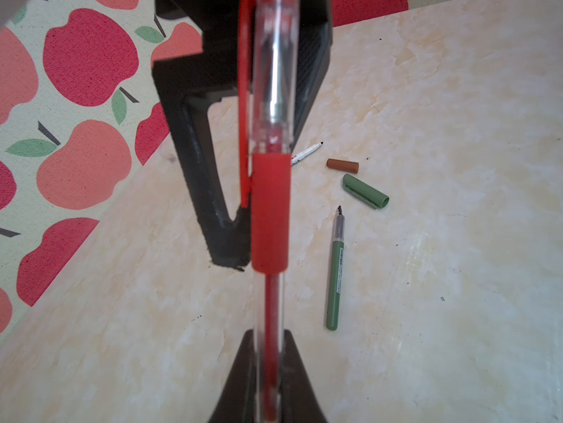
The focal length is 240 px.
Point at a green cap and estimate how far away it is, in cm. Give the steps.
Pixel: (354, 186)
Edge pixels: (343, 180), (386, 205)
Size in pixels = √((386 - 343)² + (205 - 180)²) = 50 px
Actual size ≈ 5.6 cm
Depth = focal length × actual size / size in pixels = 240 × 5.6 / 50 = 26.9 cm
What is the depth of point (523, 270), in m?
0.189
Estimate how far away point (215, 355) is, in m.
0.255
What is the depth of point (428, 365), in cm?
18.2
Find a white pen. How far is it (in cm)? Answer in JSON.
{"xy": [302, 156], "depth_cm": 34.9}
